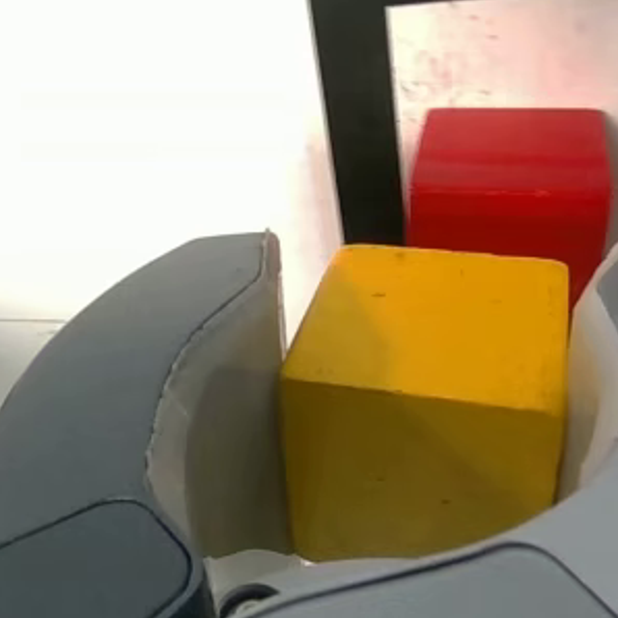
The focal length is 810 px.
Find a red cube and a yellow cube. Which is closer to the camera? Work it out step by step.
Red cube: at (509, 181), depth ≈ 16.3 cm
Yellow cube: at (426, 361), depth ≈ 11.4 cm
Compare the depths: 11.4 < 16.3
Closer: yellow cube
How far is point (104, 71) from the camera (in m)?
0.210
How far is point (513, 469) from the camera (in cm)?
10.9
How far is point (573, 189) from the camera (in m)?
0.159
